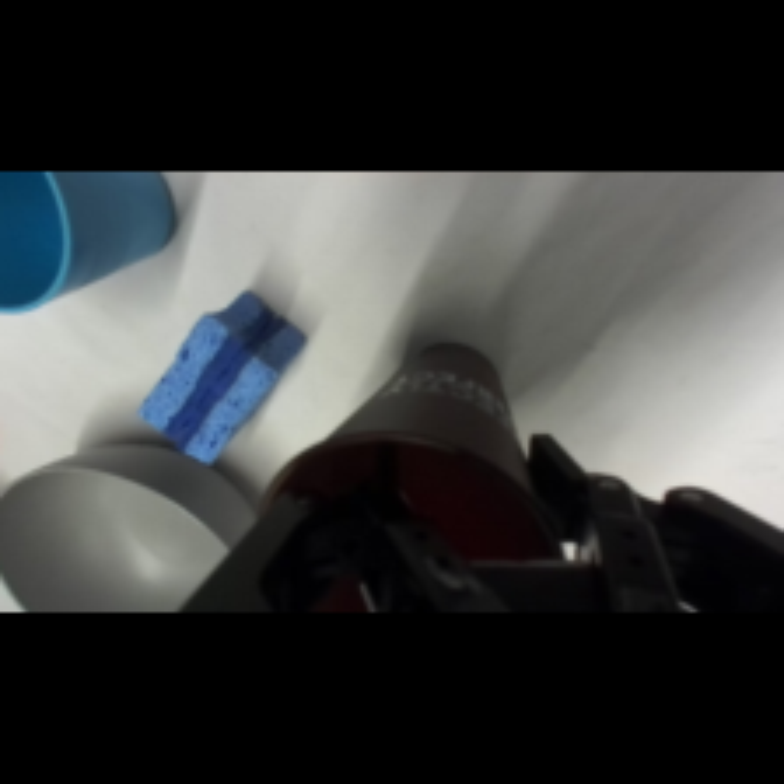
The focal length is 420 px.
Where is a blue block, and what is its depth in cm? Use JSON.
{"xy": [232, 358], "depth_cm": 19.5}
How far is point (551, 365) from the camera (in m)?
0.227
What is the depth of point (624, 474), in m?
0.247
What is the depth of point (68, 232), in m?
0.154
